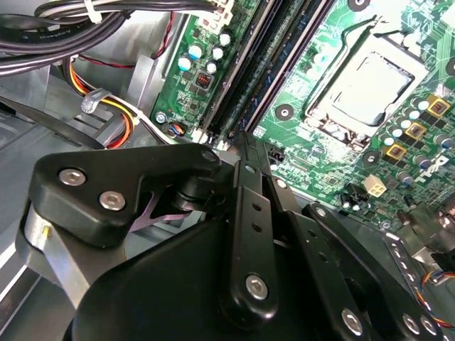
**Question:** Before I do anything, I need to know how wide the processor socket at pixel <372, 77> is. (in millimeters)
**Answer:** 53

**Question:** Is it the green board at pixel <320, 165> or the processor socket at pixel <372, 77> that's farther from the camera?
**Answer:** green board

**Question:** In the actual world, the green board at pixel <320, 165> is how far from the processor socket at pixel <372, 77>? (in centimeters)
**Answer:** 7.0

